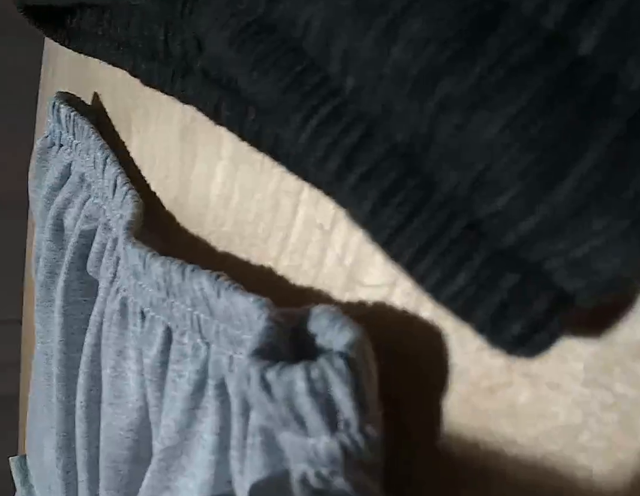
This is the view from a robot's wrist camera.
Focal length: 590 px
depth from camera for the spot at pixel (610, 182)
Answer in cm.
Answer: Around 5.4cm.
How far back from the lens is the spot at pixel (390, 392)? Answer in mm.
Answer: About 106mm.
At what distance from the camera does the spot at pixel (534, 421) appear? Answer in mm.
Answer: The spot at pixel (534, 421) sits about 82mm away.
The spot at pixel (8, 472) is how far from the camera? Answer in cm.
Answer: 102.6cm or so.
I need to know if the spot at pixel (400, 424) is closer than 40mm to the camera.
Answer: nope
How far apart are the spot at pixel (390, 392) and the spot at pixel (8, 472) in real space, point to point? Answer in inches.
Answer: That's roughly 46.2in.
